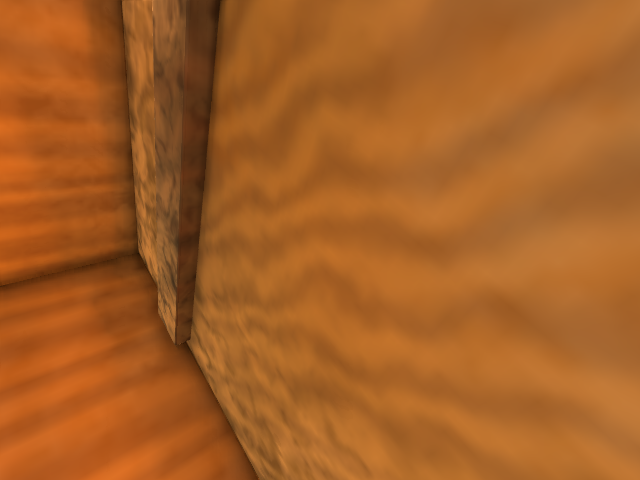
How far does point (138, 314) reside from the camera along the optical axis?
18.14 inches

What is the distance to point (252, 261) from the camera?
250 mm

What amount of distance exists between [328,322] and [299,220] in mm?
64

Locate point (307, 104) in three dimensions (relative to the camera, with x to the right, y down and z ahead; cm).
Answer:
(-0.6, -6.9, 16.6)

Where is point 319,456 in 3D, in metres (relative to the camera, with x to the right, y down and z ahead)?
(0.000, 0.163, 0.244)

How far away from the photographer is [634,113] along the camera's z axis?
3.19 inches

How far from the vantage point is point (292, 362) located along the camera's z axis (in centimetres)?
24.1

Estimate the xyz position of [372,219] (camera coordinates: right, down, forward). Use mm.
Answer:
(25, -10, 152)

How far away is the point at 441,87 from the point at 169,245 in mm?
301

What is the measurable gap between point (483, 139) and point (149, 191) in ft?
1.34

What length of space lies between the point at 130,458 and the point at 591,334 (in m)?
0.42

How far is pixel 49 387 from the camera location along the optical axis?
365 millimetres

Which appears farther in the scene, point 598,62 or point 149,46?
point 149,46

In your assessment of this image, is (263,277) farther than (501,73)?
Yes

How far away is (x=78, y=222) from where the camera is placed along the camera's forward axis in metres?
0.44

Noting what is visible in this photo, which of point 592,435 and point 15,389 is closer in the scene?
point 592,435

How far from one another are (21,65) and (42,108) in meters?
0.04

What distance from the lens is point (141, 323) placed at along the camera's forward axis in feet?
1.48

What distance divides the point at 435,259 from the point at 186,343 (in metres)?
0.41

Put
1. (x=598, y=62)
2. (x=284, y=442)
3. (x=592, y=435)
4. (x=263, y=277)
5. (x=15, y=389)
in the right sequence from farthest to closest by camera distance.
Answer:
1. (x=15, y=389)
2. (x=284, y=442)
3. (x=263, y=277)
4. (x=592, y=435)
5. (x=598, y=62)

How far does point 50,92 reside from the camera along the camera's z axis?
336mm

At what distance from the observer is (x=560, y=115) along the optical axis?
0.09 metres

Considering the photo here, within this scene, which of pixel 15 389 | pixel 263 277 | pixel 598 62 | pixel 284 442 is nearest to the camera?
pixel 598 62
